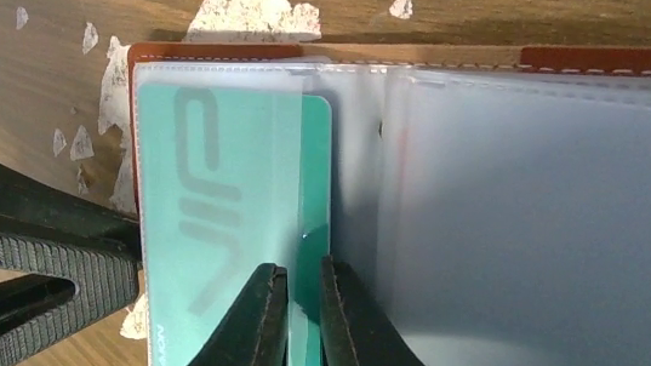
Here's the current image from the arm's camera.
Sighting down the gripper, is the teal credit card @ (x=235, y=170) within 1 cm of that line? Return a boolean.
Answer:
false
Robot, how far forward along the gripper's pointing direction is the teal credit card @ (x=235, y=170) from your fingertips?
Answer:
1.5 cm
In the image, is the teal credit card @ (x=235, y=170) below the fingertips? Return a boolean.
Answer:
false
